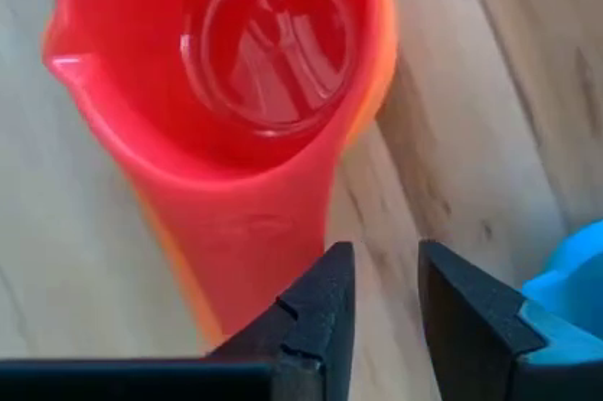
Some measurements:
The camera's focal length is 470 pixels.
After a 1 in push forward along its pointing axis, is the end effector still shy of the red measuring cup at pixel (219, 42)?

Yes.

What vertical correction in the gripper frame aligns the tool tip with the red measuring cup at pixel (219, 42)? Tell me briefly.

You'd move 1.8 in up.

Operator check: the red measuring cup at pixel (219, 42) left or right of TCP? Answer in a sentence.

Aligning the TCP with the red measuring cup at pixel (219, 42) requires a shift to the left.

